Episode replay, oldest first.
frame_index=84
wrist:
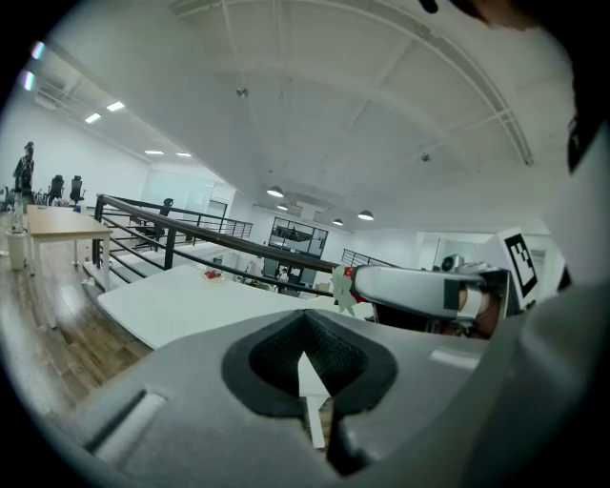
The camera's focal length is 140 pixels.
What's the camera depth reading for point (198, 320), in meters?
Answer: ~0.44 meters
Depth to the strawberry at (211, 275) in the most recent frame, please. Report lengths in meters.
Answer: ~0.78 meters
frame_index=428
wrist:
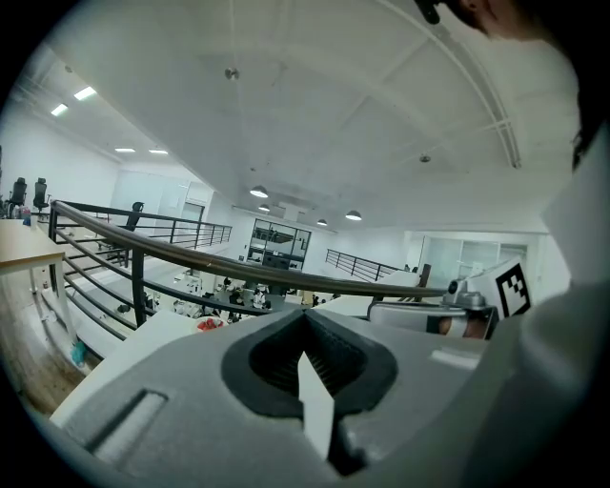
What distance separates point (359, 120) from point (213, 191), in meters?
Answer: ~5.09 meters
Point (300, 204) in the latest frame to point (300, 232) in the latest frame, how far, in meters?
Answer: ~1.72 meters
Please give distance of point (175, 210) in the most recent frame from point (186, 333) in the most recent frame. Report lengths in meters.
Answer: ~5.75 meters
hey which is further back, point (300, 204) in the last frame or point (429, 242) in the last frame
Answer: point (300, 204) in the last frame
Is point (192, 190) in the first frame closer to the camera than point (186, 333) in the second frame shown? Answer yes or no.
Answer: no
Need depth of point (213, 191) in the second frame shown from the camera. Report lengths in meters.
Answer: ~4.64 meters
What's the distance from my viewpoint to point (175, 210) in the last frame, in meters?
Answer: ~4.06 meters
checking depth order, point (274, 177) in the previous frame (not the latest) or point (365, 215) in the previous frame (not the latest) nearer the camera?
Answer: point (365, 215) in the previous frame (not the latest)
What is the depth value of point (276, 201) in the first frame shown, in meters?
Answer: ~7.81 meters
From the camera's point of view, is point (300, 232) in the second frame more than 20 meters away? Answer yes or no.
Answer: no
